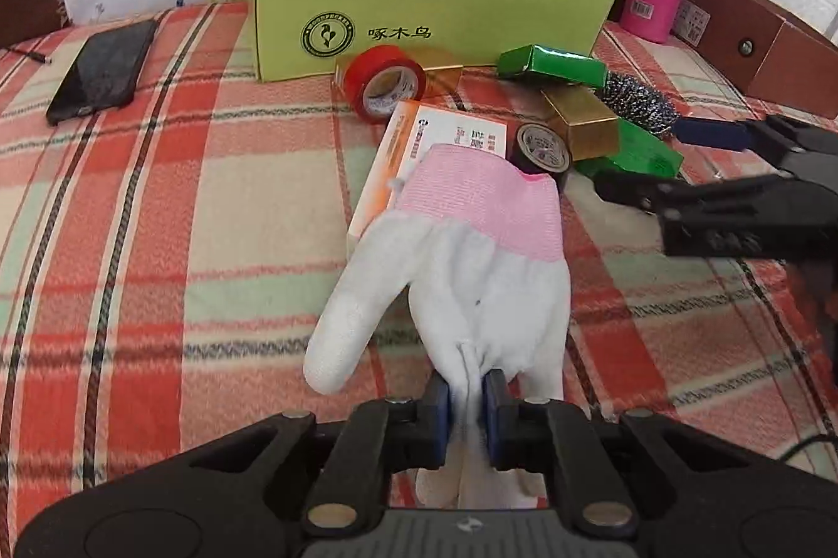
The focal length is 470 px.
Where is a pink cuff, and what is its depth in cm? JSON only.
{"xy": [486, 196], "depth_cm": 19.4}
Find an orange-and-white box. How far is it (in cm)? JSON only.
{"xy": [420, 127], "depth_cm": 24.4}
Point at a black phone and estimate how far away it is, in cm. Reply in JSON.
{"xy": [103, 69], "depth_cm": 24.8}
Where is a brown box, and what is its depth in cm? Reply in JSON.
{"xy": [770, 37], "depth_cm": 39.5}
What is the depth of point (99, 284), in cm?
16.6
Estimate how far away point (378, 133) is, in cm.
26.3
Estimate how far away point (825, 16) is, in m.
0.590
